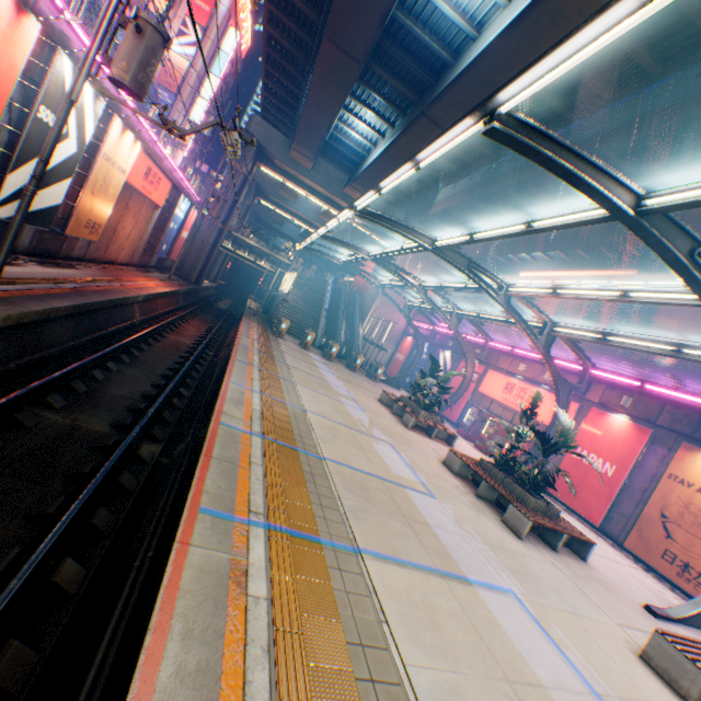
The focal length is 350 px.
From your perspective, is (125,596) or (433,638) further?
(433,638)

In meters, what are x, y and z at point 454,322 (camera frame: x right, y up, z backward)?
(6.35, 1.71, -21.50)

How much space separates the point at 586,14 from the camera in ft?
32.9

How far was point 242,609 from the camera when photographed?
11.2 ft

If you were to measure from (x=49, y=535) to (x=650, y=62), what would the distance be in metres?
19.6

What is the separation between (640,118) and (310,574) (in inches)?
831

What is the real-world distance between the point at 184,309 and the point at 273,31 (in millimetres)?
17314

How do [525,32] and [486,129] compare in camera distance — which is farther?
[525,32]

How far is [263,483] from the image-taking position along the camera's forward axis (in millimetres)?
5703

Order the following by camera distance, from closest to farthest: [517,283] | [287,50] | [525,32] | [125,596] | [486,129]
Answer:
1. [125,596]
2. [486,129]
3. [525,32]
4. [287,50]
5. [517,283]

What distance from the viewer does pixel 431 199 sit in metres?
33.6

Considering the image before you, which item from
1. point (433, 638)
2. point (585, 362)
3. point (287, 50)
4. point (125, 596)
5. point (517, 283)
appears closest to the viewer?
point (125, 596)

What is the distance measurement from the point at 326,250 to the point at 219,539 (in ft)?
224

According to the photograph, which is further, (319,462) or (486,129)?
(319,462)

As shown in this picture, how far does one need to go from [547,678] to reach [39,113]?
14766 millimetres

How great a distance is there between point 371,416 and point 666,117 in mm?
16702

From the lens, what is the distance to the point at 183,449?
7.11 m

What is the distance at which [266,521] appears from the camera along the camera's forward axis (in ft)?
15.8

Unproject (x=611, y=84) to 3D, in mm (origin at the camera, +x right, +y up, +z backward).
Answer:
(9969, 10136, -13375)

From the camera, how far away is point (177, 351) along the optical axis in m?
14.7

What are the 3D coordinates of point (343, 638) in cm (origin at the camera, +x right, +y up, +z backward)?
(-7, -298, -363)

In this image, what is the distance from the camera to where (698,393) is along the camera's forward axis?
1277 centimetres

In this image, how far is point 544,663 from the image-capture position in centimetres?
476
